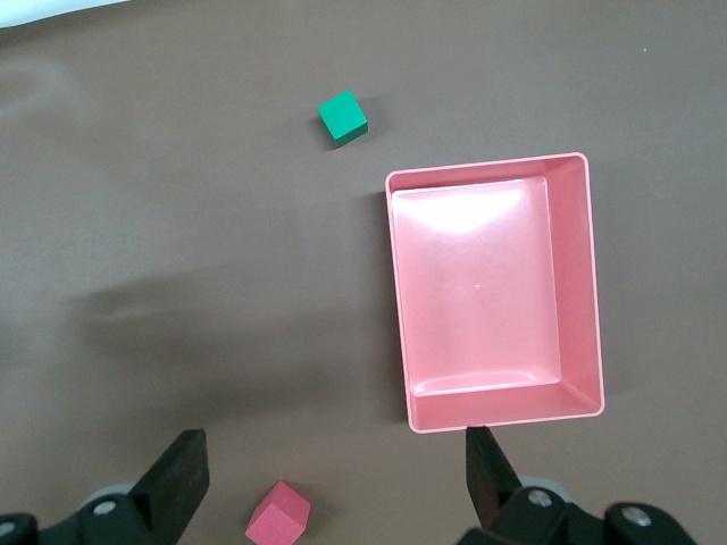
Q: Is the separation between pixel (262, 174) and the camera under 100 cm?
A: yes
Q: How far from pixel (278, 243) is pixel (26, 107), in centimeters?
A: 40.5
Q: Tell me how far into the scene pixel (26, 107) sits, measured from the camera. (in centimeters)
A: 61.6
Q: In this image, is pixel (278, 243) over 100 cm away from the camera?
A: no
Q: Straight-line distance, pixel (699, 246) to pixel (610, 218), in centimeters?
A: 13.2
